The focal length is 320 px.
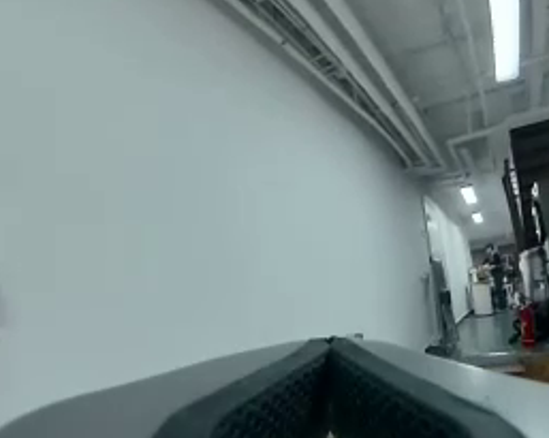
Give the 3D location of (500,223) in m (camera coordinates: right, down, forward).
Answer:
(3.497, 0.134, 4.286)

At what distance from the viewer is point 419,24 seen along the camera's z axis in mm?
1972

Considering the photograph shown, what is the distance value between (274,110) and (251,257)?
0.87m

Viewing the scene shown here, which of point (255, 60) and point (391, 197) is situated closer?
point (255, 60)

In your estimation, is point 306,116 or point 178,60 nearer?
point 178,60

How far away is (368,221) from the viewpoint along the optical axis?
2566 millimetres

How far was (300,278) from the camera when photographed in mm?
1696

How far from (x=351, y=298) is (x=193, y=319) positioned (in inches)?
49.49

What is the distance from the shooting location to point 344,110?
8.630 ft

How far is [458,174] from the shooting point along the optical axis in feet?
12.79

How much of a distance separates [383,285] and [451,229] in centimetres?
242.5

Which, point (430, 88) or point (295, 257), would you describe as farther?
point (430, 88)

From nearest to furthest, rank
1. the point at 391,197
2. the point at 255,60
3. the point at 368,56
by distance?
the point at 255,60 → the point at 368,56 → the point at 391,197

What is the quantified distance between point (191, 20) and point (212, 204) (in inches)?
34.18

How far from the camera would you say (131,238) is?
101.3cm

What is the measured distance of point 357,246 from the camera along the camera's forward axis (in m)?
2.33

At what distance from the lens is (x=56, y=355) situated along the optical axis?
775mm

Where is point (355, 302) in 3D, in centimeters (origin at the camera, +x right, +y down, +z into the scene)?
(54.6, 58.2, 215.1)

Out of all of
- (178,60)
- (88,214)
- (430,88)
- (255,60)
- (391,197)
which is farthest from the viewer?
(391,197)

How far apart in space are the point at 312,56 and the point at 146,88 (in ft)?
4.52

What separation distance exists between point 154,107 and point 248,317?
91.4 centimetres

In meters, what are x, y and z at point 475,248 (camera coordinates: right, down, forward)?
(3.295, 0.561, 4.723)

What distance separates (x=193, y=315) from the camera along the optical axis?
114.5 cm
